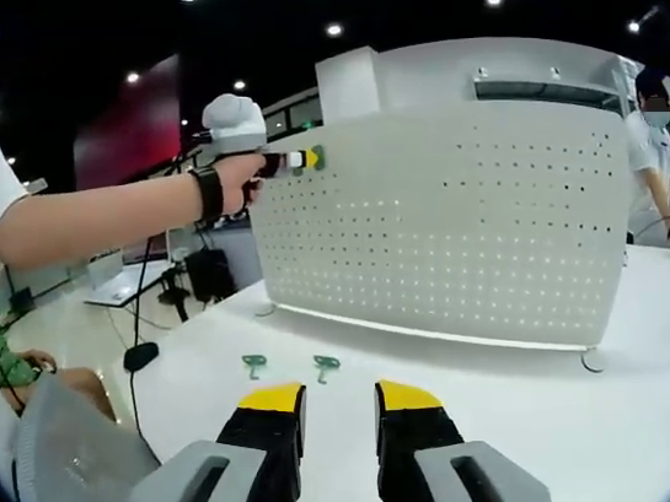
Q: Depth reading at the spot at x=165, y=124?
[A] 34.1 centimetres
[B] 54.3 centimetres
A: [B]
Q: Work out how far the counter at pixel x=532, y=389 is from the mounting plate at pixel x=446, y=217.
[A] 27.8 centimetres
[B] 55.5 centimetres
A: [A]
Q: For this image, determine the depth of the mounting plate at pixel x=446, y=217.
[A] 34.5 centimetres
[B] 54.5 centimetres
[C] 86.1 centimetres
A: [A]
